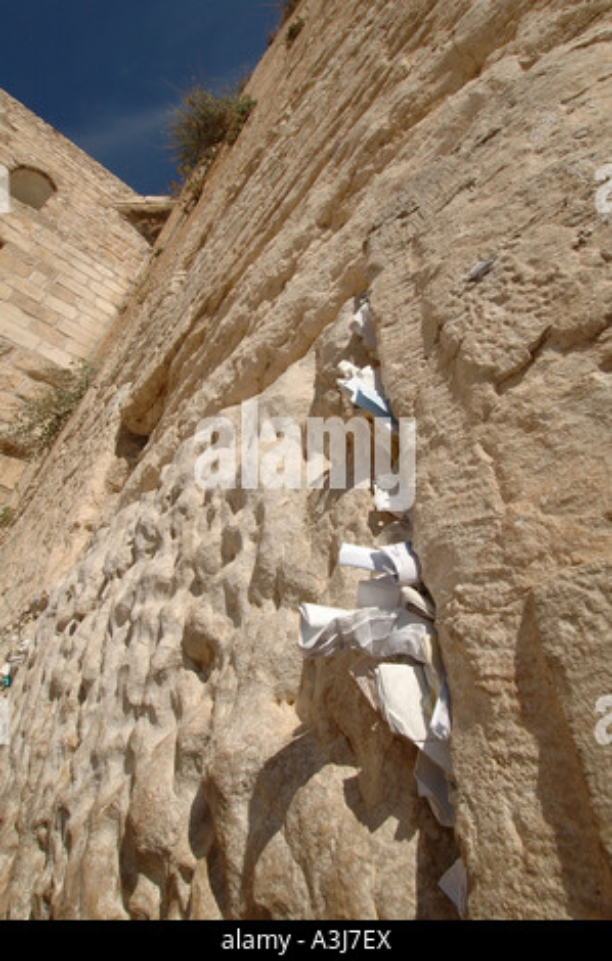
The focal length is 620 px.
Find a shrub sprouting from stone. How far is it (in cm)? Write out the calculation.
Position in the image: (205, 125)
Edges: (177, 164), (238, 90)
Size in pixels = √((238 - 177)² + (164 - 90)²) = 96 px
Actual size ≈ 70.0 cm
Depth = focal length · actual size / size in pixels = 620 · 70.0 / 96 = 452.1 cm
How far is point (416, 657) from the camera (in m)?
1.060
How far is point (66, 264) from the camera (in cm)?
521.6
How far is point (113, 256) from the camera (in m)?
5.607
